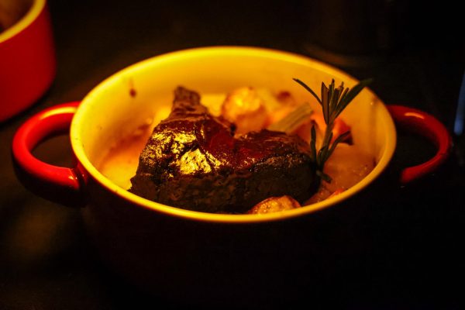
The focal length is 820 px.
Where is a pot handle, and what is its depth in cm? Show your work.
Pixel: (42, 170)
Opposite edges: (39, 112), (56, 201)
Span in pixels = sqrt((56 - 39)^2 + (201 - 112)^2) = 91 px
Real span: about 4.2 cm
Depth = focal length * real span / span in pixels = 820 * 4.2 / 91 = 37.8 cm
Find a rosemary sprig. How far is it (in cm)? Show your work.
Pixel: (330, 115)
Opposite edges: (317, 174), (342, 82)
Span in pixels = sqrt((342 - 317)^2 + (174 - 82)^2) = 95 px
Real span: about 4.6 cm
Depth = focal length * real span / span in pixels = 820 * 4.6 / 95 = 39.7 cm
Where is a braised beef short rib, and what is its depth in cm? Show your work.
Pixel: (219, 163)
Opposite edges: (140, 155), (314, 173)
Span in pixels = sqrt((314 - 140)^2 + (173 - 155)^2) = 175 px
Real span: about 8.0 cm
Depth = focal length * real span / span in pixels = 820 * 8.0 / 175 = 37.5 cm
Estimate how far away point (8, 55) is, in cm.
45.8
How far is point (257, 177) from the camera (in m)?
0.374
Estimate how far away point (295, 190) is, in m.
0.385
